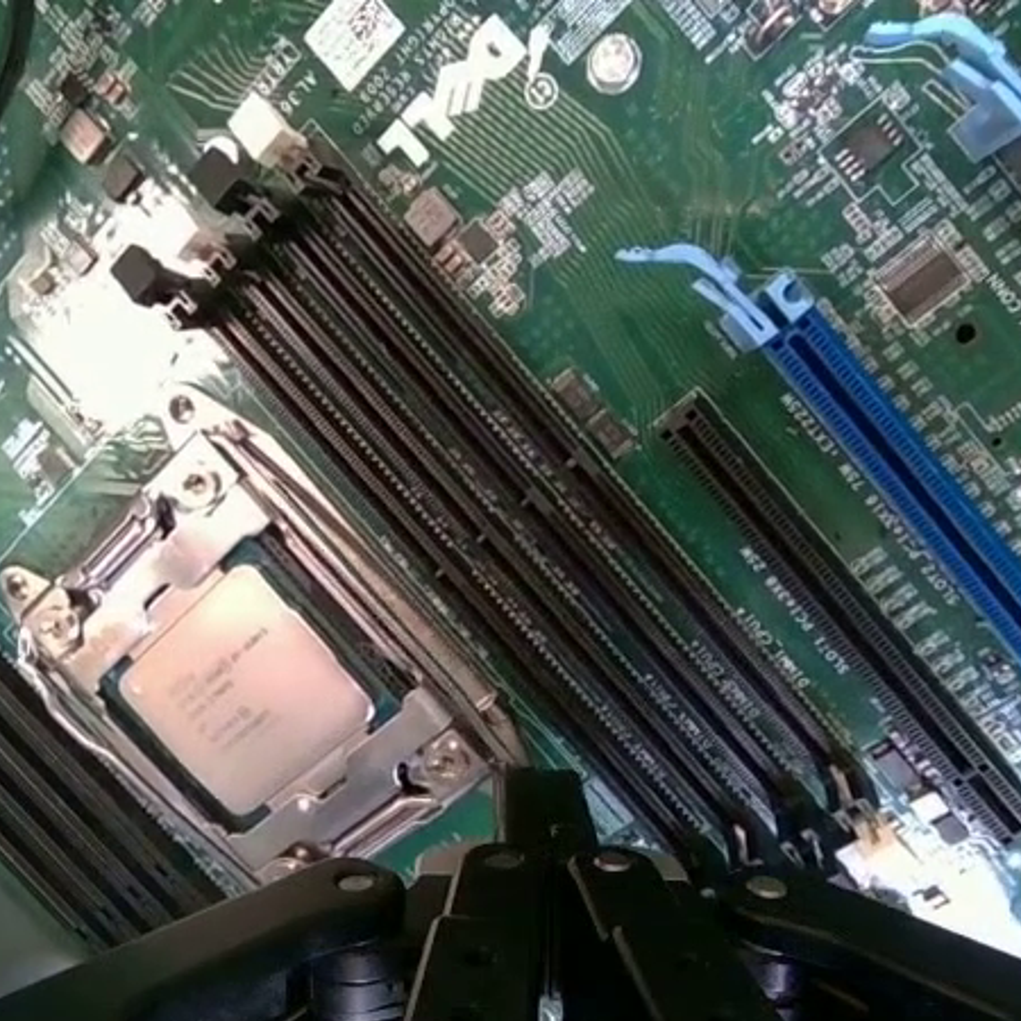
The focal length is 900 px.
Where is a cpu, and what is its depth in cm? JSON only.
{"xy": [248, 695], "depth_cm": 17.3}
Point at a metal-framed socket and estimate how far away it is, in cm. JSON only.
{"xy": [128, 570], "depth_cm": 17.3}
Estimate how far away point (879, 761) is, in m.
0.156
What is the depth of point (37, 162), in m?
0.160
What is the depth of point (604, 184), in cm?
14.1
